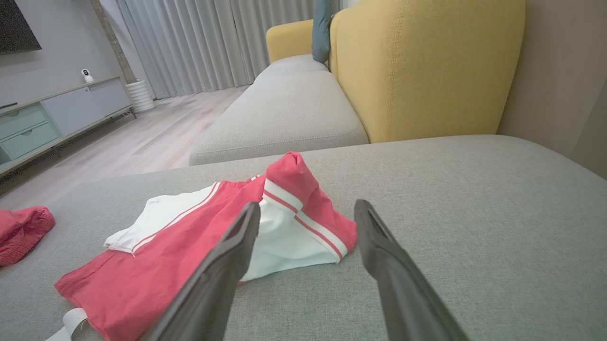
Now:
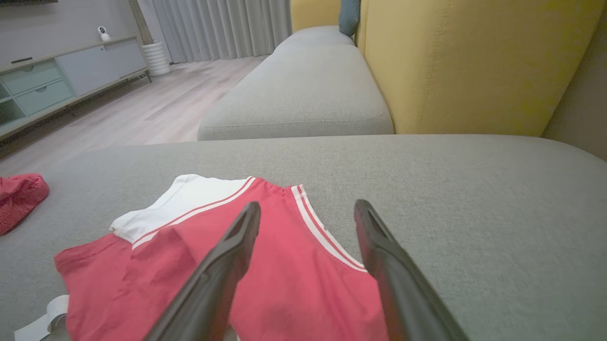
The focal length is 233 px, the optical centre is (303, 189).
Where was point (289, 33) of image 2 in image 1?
[267, 64]
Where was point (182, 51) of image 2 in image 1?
[165, 87]
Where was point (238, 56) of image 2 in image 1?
[220, 88]
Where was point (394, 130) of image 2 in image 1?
[369, 141]
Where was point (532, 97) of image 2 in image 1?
[481, 101]
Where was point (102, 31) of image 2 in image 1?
[86, 73]
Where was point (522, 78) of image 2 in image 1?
[469, 86]
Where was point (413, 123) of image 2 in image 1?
[383, 134]
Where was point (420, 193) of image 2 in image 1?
[389, 187]
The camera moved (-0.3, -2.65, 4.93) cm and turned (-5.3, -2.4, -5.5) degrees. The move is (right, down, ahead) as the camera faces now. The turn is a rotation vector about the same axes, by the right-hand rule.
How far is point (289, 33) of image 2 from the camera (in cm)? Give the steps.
Match in image 1: (267, 64)
Lens distortion: small
Without the rotation = (267, 64) rotated by (5.3, 2.4, 5.5) degrees = (289, 33)
Disparity in x = 289 - 289 = 0 px, too small to triangulate
Depth ≈ 329.0 cm
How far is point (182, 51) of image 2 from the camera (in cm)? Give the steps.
Match in image 1: (165, 87)
Lens distortion: small
Without the rotation = (165, 87) rotated by (5.3, 2.4, 5.5) degrees = (183, 50)
Disparity in x = 183 - 182 = 1 px, too small to triangulate
Depth ≈ 356.9 cm
